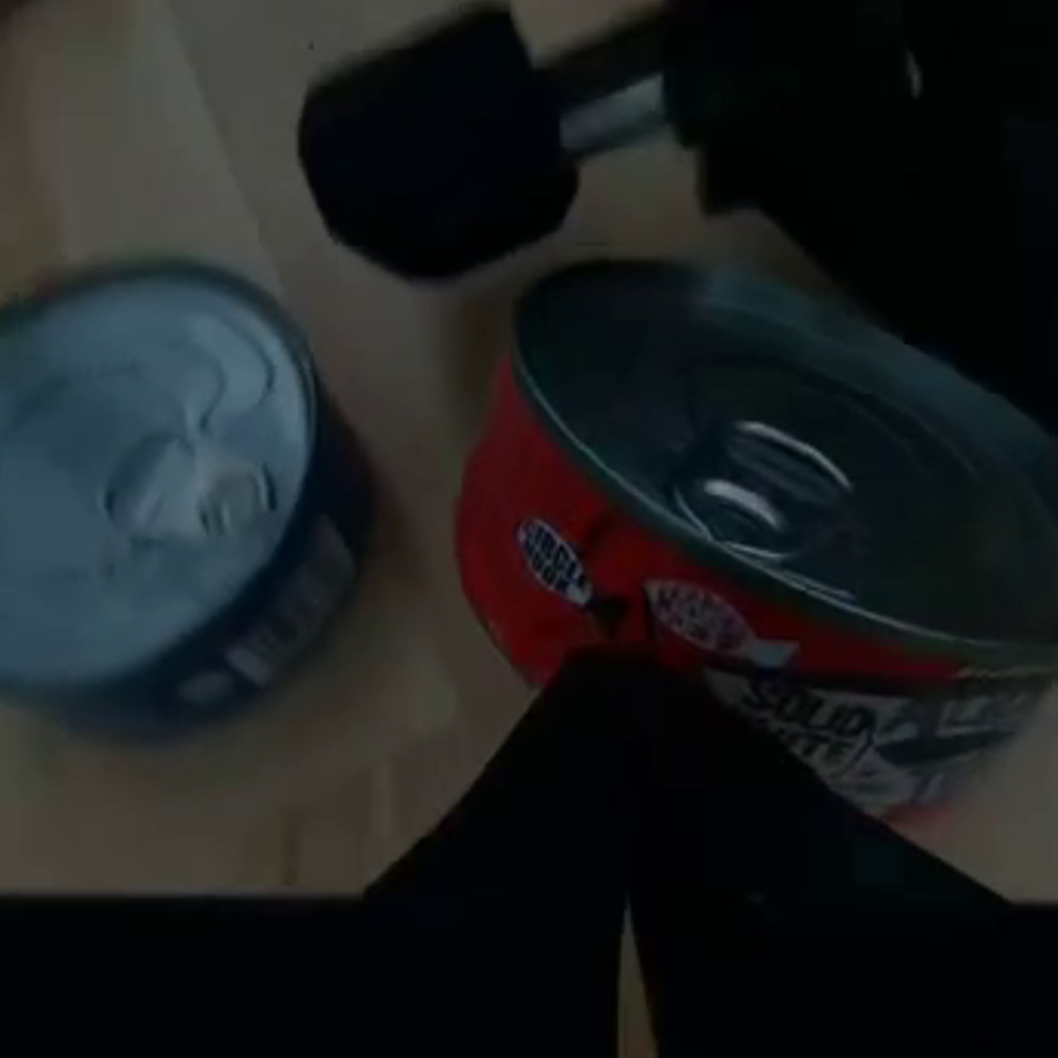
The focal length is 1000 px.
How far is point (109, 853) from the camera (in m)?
0.171
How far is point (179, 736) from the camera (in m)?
0.176
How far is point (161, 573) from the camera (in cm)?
16.1
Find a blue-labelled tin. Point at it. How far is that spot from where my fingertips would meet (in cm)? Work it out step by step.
Where the fingertips would meet: at (615, 680), depth ≈ 10.9 cm
Blue-labelled tin: at (118, 505), depth ≈ 16.9 cm
Ahead = object depth − fingertip depth = 16.9 − 10.9 = 6.0 cm
Right of the fingertips ≈ -7.9 cm
Down from the fingertips ≈ -1.9 cm
Total distance = √(ahead² + right² + down²) = √(6.0² + (-7.9)² + (-1.9)²) = 10.1 cm
